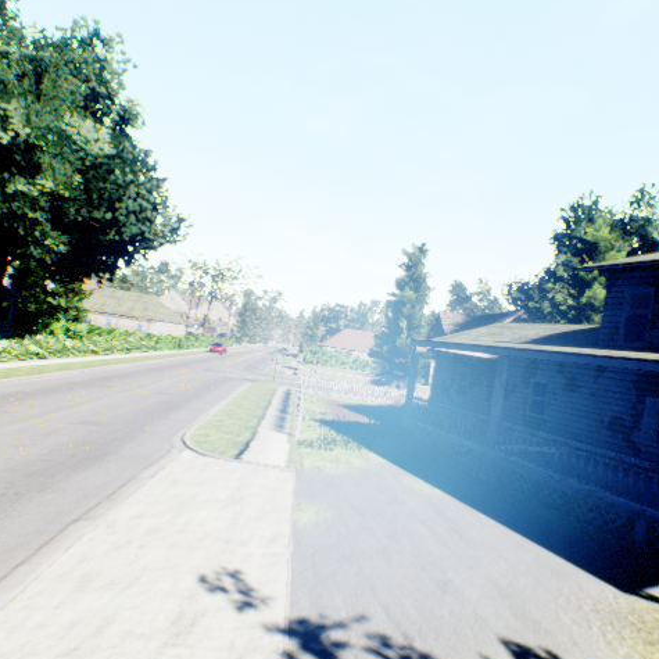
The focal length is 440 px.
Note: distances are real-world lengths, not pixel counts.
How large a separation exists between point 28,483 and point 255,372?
1329 inches

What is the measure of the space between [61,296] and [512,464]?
55400 mm

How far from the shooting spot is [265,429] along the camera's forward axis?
55.8ft

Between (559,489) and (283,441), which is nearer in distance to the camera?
(559,489)

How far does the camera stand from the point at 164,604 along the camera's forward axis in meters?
5.68

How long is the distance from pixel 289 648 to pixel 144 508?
180 inches

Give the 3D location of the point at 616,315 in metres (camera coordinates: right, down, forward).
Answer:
(10.75, -0.48, 15.59)

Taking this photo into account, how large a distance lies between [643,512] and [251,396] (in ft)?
65.6

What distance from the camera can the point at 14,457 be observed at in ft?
35.2

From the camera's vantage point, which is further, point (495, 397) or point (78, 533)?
point (495, 397)

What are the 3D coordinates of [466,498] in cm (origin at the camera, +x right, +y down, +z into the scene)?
(381, 469, 1169)

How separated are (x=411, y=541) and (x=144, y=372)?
1039 inches

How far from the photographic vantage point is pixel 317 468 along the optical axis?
42.4ft

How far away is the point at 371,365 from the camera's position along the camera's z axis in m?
77.4

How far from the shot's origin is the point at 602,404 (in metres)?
15.5

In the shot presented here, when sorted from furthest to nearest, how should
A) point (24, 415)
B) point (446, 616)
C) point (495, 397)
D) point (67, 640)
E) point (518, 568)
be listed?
point (24, 415), point (495, 397), point (518, 568), point (446, 616), point (67, 640)

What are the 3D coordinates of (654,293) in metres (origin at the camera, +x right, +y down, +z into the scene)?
(11.36, -1.23, 14.49)

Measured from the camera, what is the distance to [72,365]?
28279mm

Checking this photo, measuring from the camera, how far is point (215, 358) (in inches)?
2164

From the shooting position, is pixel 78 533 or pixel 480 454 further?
pixel 480 454

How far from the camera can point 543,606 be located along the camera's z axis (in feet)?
21.5

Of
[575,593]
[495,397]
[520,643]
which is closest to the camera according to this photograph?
[520,643]

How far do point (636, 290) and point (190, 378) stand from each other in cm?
2639
